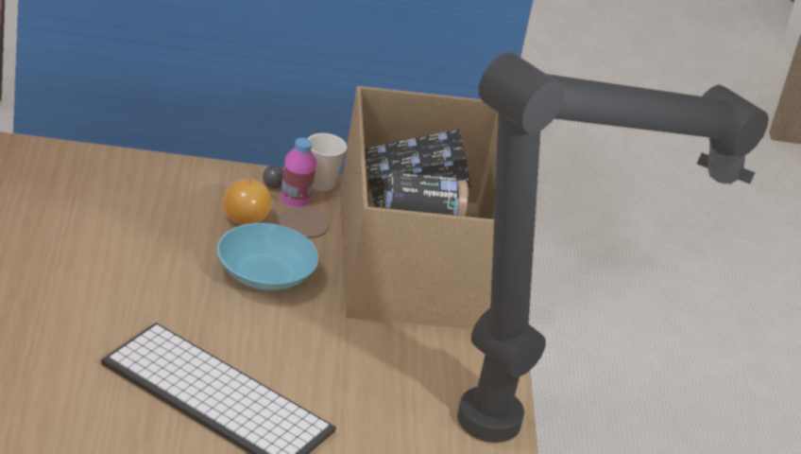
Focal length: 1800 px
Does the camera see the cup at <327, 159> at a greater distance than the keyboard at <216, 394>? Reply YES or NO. YES
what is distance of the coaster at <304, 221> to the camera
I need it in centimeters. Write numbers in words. three hundred eighteen centimetres
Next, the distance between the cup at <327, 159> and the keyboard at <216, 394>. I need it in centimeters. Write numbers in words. sixty-three centimetres
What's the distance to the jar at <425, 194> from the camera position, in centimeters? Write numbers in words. two hundred ninety-six centimetres
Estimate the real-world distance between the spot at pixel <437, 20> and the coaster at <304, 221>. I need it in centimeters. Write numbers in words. fifty-seven centimetres
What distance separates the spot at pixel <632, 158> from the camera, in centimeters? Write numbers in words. four hundred eighty-two centimetres
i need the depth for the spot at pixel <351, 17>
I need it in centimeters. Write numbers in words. three hundred fifty-one centimetres
